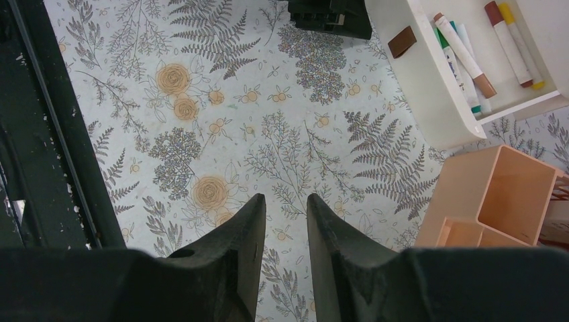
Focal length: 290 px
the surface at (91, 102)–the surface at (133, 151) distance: 8 cm.
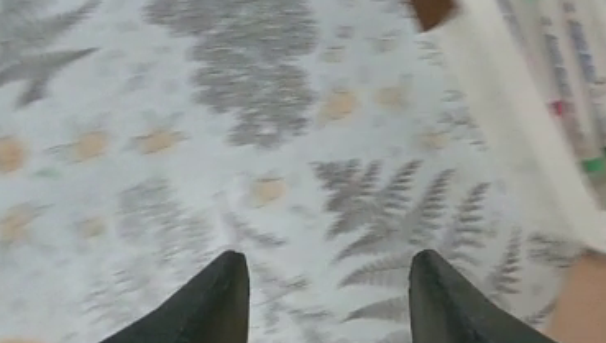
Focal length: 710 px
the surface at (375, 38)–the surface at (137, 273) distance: 17 cm.
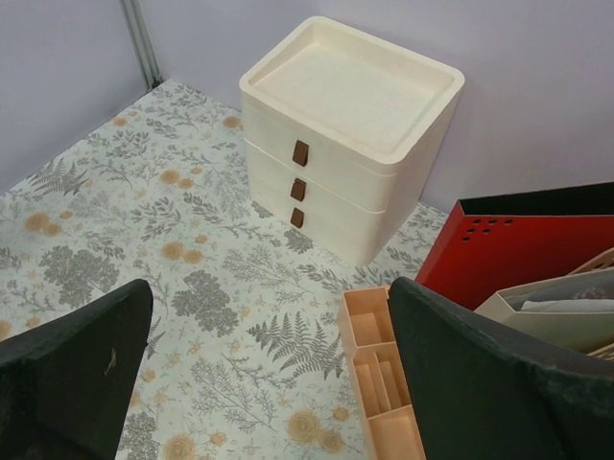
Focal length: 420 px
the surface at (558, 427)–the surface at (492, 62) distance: 62 cm.
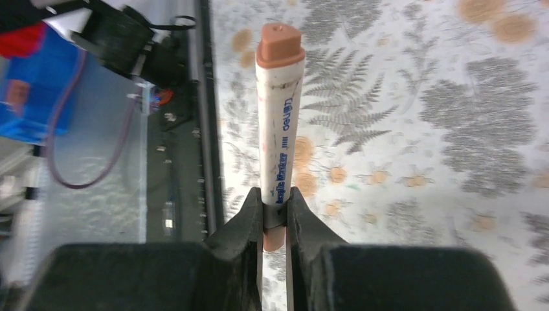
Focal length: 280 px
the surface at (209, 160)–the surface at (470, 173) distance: 31 cm.
